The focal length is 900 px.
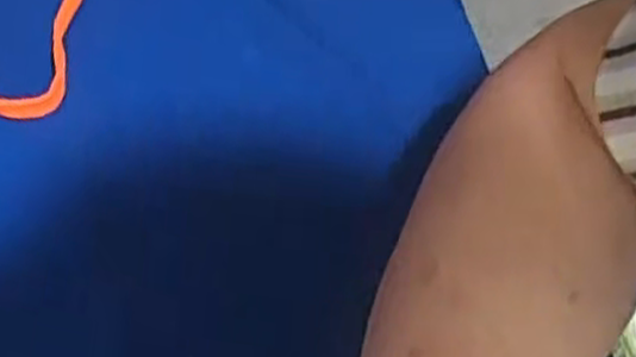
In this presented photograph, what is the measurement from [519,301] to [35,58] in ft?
1.06

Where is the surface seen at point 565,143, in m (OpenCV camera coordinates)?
(0.089, -0.014, 0.350)

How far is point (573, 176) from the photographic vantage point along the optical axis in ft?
1.14

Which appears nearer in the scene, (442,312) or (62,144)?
(442,312)

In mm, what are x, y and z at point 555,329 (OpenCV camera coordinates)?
(81, 52, 337)

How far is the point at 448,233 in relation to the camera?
0.35 m

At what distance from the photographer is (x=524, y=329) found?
1.071 ft

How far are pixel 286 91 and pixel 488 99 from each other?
125 mm

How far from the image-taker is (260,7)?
1.680 ft

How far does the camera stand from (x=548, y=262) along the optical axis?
0.33 meters

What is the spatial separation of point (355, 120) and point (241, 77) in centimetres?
6.4

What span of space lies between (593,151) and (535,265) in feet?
0.17

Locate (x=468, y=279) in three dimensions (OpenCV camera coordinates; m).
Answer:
(0.052, 0.035, 0.332)

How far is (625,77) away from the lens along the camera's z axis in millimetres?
337

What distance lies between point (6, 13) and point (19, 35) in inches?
0.58

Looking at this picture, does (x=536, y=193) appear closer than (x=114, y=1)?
Yes

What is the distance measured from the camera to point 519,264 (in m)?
0.33

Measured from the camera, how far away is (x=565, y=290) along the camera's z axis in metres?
0.34

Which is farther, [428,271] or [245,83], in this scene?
[245,83]

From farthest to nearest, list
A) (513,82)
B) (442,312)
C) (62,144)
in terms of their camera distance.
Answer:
1. (62,144)
2. (513,82)
3. (442,312)

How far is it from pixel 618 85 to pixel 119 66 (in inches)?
9.72

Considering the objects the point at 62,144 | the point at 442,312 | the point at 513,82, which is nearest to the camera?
the point at 442,312

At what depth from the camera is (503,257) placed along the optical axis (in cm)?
33.0
